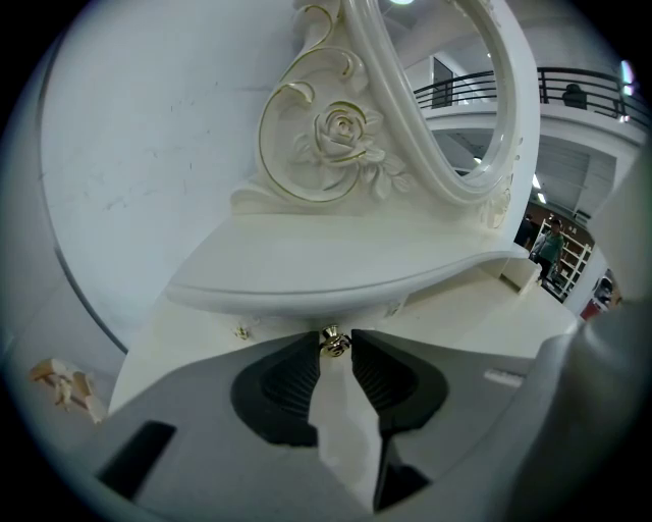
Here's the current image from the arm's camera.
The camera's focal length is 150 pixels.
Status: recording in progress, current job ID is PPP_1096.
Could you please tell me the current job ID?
PPP_1096
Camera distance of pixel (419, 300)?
Pixel (419, 300) sits about 22.7 centimetres away.
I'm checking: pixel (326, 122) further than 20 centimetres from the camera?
No.
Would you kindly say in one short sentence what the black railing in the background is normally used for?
It keeps people from falling off the edge of the upper level.
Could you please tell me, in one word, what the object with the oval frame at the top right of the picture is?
Mirror
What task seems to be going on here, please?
Gripping a knob to open a drawer
